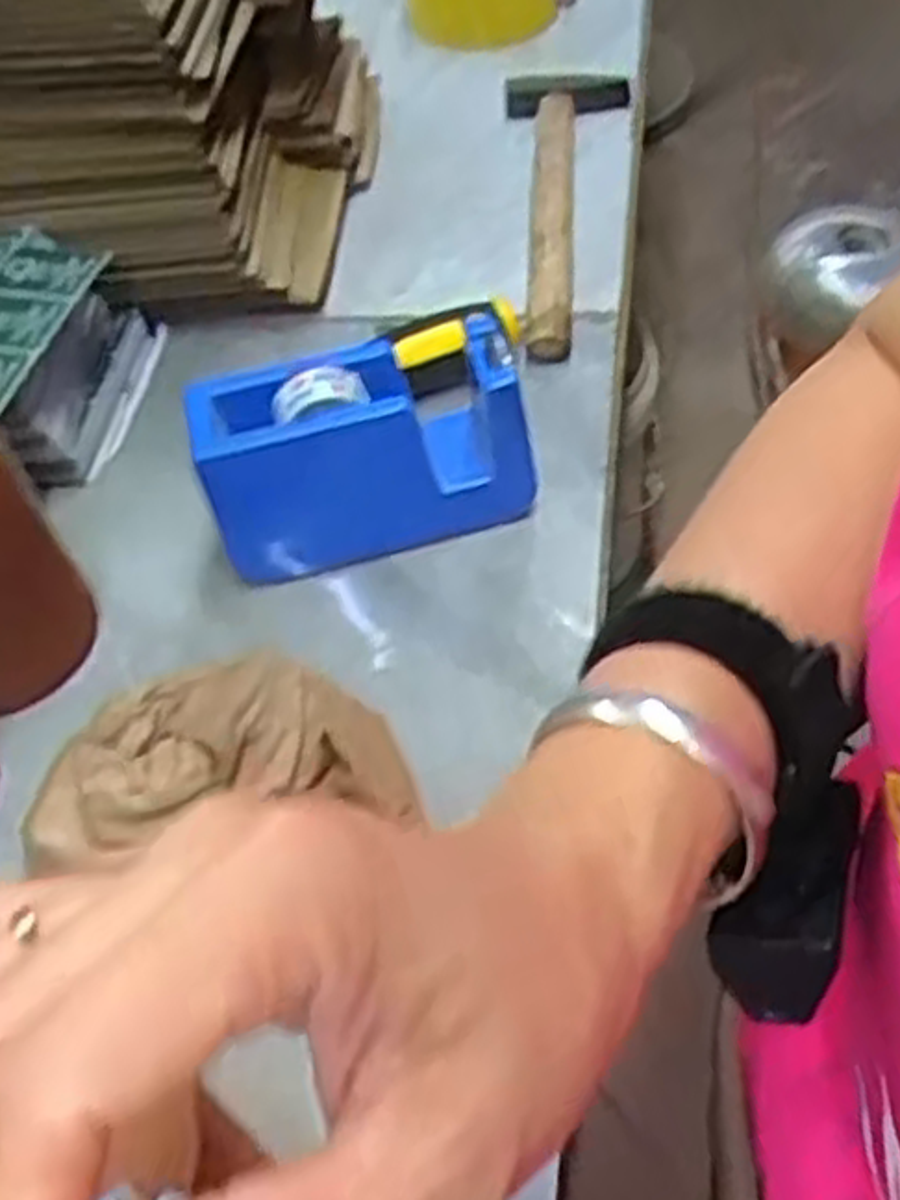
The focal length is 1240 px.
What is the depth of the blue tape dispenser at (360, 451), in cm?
50.6
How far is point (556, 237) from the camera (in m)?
0.664
